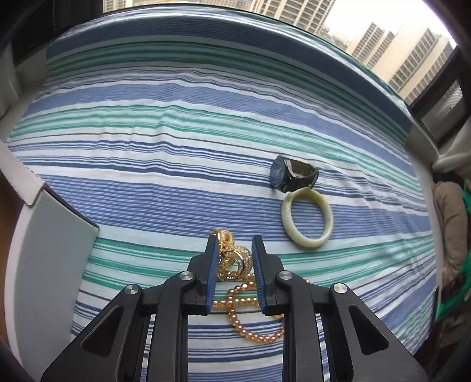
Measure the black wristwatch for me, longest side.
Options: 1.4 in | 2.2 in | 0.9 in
2.2 in
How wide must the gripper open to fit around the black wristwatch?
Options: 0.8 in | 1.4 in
1.4 in
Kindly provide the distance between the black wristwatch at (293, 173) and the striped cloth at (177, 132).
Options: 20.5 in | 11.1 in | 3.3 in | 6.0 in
6.0 in
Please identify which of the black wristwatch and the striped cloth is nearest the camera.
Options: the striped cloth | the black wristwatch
the black wristwatch
